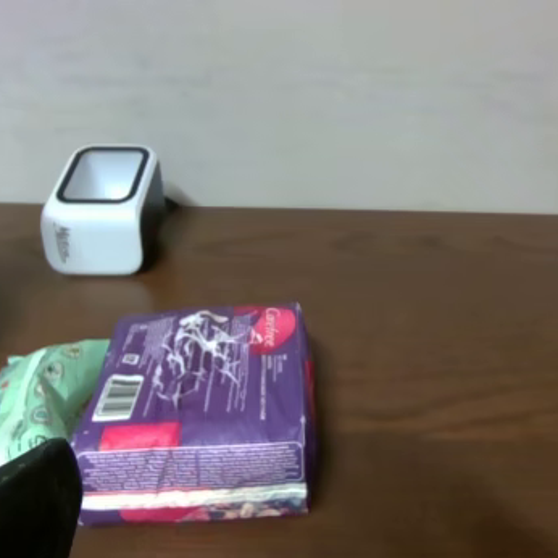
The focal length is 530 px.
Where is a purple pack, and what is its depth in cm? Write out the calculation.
Position in the image: (195, 437)
Endpoints: (83, 420), (313, 408)
Apparent span = √((313 − 83)² + (420 − 408)²) = 230 px
Physical span ≈ 11.1 cm
Distance from the camera = focal length × physical span / apparent span = 530 × 11.1 / 230 = 25.6 cm
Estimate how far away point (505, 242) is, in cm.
53.9
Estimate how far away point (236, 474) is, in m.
0.248
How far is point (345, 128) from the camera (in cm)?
55.7
